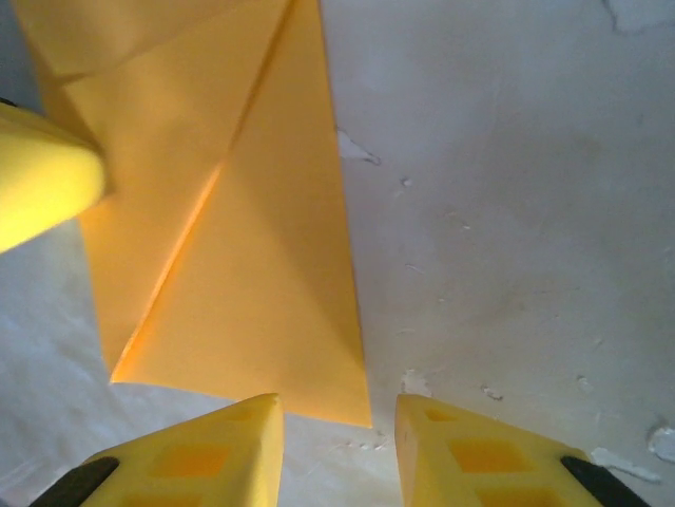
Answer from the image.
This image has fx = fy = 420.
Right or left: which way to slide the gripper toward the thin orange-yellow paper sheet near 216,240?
left

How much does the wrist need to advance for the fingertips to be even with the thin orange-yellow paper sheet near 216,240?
33 mm

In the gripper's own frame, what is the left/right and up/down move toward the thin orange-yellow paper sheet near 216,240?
left by 33 mm, up by 29 mm

